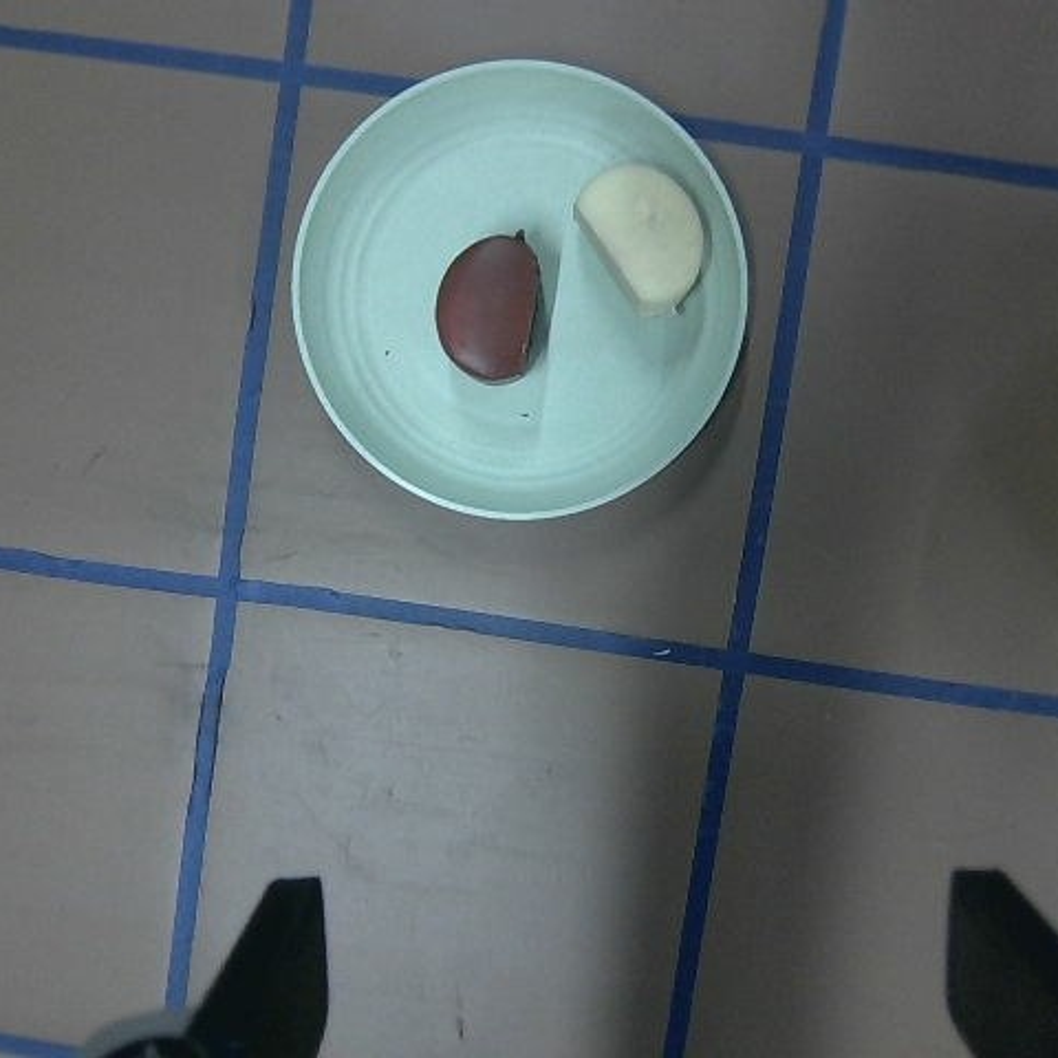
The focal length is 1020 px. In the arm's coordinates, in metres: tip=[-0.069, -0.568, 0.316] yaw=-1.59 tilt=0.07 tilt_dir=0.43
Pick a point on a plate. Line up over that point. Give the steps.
Plate: pixel (488, 148)
Where the gripper would land: (598, 624)
Gap right in the picture ≈ -0.048 m
Gap up in the picture ≈ 0.218 m
Picture right, in the arm's axes = (cos(yaw), sin(yaw)) = (cos(-1.59), sin(-1.59)) = (-0.019, -1.000)
Picture up, in the arm's axes = (-sin(yaw), cos(yaw)) = (1.000, -0.019)
Move = gap right × picture right + gap up × picture up = -0.048 × (-0.019, -1.000) + 0.218 × (1.000, -0.019) = (0.219, 0.044) m
New position = tip + move = (-0.069, -0.568) + (0.219, 0.044) = (0.150, -0.524) m
Distance to move = √(0.219² + 0.044²) = 0.223 m
Lined up already (within 0.02 m)? 0.223 ≥ 0.02, so no
